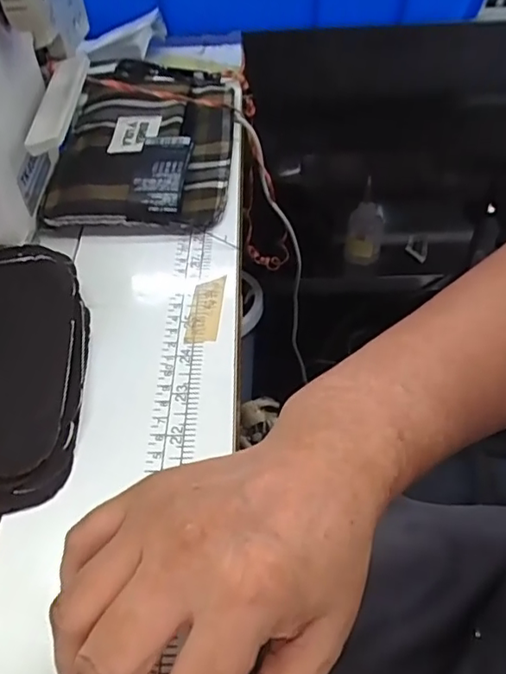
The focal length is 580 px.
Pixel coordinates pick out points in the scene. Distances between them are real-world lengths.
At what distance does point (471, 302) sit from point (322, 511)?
0.148 meters

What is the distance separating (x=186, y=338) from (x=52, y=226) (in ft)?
0.454

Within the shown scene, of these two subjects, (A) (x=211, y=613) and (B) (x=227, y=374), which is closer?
(A) (x=211, y=613)

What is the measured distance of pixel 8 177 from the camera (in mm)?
353

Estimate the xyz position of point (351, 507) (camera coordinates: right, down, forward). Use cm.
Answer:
(3.8, 6.6, 22.4)

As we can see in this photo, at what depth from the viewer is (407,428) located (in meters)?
0.246

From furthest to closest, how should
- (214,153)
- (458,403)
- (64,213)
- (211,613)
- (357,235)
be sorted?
(357,235) > (214,153) > (64,213) > (458,403) > (211,613)

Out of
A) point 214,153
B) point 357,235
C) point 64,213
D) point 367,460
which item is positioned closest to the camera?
point 367,460

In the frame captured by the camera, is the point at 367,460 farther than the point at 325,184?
No

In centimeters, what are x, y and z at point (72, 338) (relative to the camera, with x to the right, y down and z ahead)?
(-9.5, 0.1, 30.6)

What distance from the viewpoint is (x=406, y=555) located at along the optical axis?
1.333 ft

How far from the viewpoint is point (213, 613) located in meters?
0.183

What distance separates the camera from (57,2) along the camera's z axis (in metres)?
0.419

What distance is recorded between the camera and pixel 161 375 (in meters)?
0.315

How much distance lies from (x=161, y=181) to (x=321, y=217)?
2.503 feet

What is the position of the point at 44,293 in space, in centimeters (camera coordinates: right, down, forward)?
(-11.7, -2.4, 32.5)

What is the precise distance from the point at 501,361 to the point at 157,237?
0.228m

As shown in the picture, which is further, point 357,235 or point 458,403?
point 357,235

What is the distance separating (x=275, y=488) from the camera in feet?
0.718

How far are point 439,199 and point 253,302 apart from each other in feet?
1.779

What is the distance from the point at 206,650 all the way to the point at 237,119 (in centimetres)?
40.6

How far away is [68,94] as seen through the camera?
390 millimetres

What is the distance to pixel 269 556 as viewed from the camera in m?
0.192
